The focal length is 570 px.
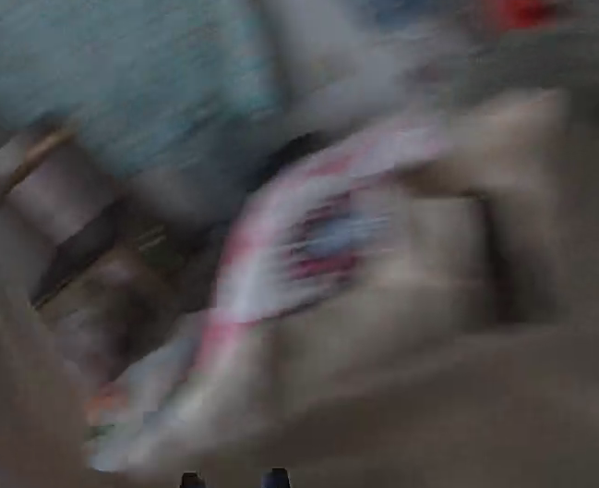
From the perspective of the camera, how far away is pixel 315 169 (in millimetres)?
631

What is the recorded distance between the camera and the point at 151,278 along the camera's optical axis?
1.972m

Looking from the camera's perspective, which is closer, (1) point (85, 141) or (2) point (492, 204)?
(2) point (492, 204)

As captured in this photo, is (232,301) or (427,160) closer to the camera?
(427,160)

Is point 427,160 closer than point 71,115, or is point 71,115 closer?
point 427,160

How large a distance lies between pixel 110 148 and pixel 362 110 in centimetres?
88.0

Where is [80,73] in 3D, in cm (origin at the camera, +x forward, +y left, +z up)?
(177.9, 71.2, 60.3)

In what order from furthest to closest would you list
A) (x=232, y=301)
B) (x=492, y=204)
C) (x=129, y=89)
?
(x=129, y=89), (x=232, y=301), (x=492, y=204)

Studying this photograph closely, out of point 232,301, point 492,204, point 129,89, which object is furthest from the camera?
point 129,89

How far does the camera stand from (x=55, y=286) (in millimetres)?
1480

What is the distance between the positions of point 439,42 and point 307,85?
0.464m

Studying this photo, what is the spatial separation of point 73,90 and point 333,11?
0.909m

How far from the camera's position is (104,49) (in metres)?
1.716

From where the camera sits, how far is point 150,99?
71.23 inches

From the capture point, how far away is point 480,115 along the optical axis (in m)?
0.417

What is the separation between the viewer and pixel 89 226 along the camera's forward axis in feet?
5.536

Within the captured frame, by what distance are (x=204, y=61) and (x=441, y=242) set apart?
59.42 inches

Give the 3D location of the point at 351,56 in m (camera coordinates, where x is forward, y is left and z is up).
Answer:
(1.638, -0.162, 0.560)

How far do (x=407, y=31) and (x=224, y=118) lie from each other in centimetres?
67.5

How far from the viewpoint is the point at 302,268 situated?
19.98 inches

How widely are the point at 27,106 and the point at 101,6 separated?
50.5 cm

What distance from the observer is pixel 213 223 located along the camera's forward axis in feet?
6.551

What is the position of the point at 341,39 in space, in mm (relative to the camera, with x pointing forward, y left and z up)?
(1614, -136, 608)
